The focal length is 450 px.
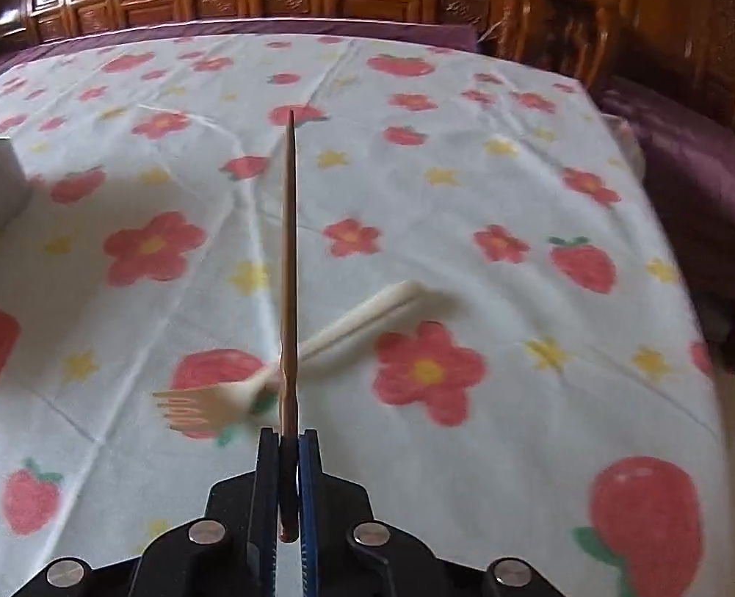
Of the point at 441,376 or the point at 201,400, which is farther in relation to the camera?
the point at 441,376

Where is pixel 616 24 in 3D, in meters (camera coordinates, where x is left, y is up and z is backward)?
(-0.409, 0.426, -0.532)

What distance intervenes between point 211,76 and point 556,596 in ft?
1.781

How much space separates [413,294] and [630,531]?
0.545 ft

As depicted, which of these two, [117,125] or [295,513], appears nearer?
[295,513]

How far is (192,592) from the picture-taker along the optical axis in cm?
5.8

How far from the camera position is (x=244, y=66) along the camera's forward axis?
0.476m

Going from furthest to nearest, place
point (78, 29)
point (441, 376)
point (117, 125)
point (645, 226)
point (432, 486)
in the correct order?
point (78, 29) > point (117, 125) > point (645, 226) > point (441, 376) > point (432, 486)

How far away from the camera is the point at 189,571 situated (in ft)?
0.201

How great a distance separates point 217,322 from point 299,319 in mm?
42

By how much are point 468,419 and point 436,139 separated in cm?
25.4

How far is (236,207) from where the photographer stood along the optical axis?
286mm

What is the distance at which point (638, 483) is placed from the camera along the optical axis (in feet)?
0.585

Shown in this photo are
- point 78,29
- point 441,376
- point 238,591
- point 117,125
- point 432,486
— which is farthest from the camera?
point 78,29

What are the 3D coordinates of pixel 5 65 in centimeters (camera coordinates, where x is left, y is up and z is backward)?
(118.2, 85.6, -102.9)

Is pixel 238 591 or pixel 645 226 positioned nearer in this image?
pixel 238 591

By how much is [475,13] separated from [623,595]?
49.15 inches

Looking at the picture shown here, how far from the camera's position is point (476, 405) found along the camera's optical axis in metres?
0.202

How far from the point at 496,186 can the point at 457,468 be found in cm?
21.9

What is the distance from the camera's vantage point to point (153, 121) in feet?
1.237

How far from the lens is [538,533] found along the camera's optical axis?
16.3 cm

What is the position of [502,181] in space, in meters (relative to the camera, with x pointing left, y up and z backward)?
(-0.106, 0.089, -0.330)

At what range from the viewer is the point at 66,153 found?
341 mm
